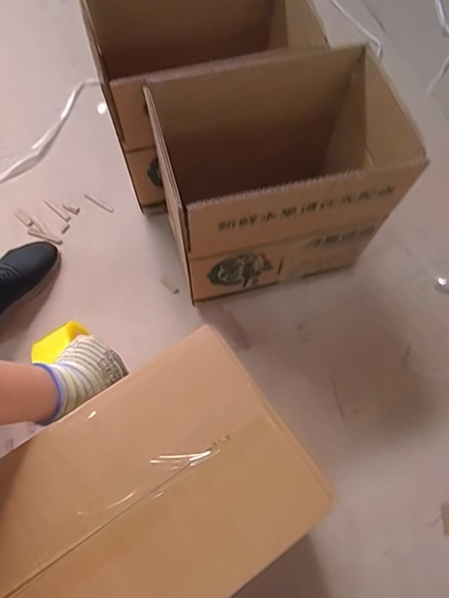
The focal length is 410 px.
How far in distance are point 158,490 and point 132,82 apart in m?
0.469

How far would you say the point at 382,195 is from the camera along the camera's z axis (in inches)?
20.89

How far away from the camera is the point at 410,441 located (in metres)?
0.672

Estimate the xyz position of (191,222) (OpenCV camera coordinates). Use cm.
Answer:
(-3.7, -8.7, 47.1)

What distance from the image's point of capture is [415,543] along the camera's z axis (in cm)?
63.9

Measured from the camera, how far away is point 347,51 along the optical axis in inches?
21.51

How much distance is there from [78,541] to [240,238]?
36.7 centimetres

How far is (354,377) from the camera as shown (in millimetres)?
688

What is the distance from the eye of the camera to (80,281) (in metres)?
0.779

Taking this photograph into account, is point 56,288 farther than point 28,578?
Yes

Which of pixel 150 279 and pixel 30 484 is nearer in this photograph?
pixel 30 484

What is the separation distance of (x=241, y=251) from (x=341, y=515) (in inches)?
17.59

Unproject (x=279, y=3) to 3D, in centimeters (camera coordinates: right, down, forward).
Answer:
(8.6, -46.7, 65.5)

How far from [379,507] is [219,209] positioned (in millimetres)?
530

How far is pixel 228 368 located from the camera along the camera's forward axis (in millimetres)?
392

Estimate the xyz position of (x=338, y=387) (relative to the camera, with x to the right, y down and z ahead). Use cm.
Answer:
(18.8, 14.6, 68.5)

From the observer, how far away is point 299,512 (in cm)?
34.7

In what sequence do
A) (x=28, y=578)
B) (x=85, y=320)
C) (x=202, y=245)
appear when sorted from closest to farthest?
1. (x=28, y=578)
2. (x=202, y=245)
3. (x=85, y=320)

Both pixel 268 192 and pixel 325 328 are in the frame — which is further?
pixel 325 328

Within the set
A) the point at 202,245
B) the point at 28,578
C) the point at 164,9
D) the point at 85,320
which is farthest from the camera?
the point at 85,320

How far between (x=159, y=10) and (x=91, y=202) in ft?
1.145

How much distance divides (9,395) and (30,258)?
0.451m

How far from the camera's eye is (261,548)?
13.28 inches
